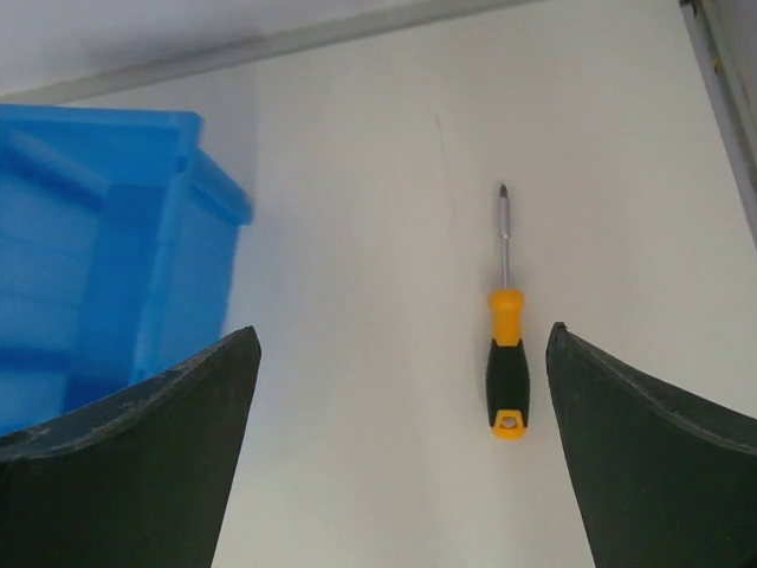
If the robot picked up the screwdriver at (506, 356), which horizontal direction would it need to carry it to reach the bin at (179, 266)?
(a) right
(b) left
Answer: b
The bin at (179, 266) won't move. To reach it, does the screwdriver at (506, 356) go up or down in the image?
(a) up
(b) down
Answer: a
Is the gripper's fingertip position short of the screwdriver at (506, 356) after moving 190 millimetres forward?
(a) Yes
(b) No
Answer: b
If the gripper were moved 98 millimetres forward, would its fingertips stop short of the bin at (179, 266)?
(a) Yes
(b) No
Answer: a
